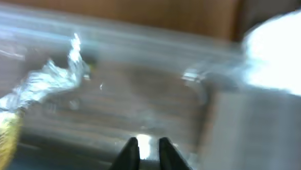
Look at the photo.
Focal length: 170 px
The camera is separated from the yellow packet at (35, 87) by 19.2 centimeters.
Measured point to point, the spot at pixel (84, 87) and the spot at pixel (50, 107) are 4.7 centimeters apart.
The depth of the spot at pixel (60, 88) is 19.2 centimeters.
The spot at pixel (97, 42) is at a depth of 19.0 centimeters.
